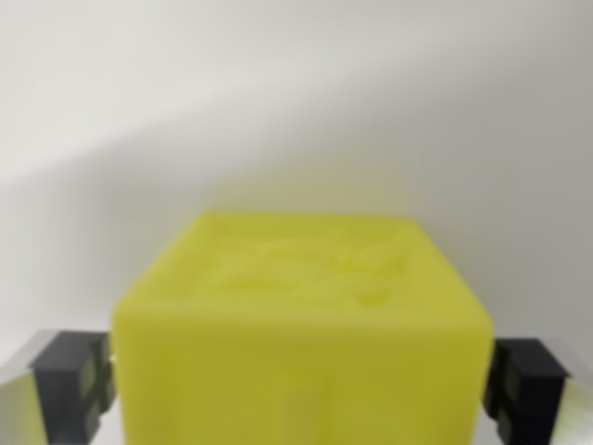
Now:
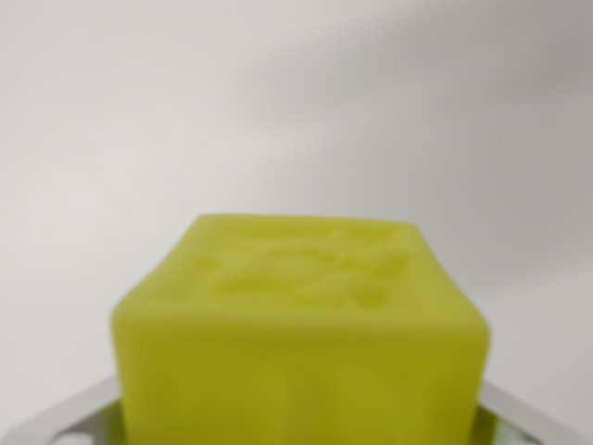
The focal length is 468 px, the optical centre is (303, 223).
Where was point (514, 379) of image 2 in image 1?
out of view
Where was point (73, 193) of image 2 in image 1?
out of view
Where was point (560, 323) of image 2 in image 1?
out of view
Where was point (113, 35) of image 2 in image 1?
out of view
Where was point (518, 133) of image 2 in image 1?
out of view
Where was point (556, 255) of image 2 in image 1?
out of view
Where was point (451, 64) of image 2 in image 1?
out of view
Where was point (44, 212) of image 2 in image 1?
out of view
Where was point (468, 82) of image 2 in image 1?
out of view
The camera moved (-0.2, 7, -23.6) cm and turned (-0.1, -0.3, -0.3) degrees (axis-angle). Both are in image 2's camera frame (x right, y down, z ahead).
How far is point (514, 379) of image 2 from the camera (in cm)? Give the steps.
Same point in image 1: out of view, so can't triangulate
Estimated depth ≈ 41.6 cm
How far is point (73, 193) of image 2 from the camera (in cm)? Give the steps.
Same point in image 1: out of view, so can't triangulate
Estimated depth ≈ 36.9 cm
